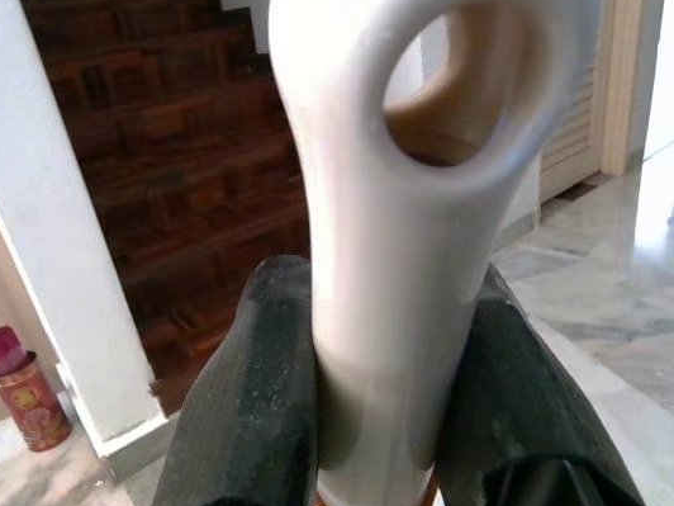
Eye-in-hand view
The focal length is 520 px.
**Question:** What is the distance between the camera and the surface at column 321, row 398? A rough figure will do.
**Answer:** The camera is 7 cm from the surface at column 321, row 398.

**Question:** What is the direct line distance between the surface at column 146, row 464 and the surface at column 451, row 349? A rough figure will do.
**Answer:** Straight line: 129 cm.

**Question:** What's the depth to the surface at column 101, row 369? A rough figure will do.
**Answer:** I'd say 107 cm.

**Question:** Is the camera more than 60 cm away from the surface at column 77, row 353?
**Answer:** yes

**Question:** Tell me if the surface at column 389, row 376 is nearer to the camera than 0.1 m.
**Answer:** yes

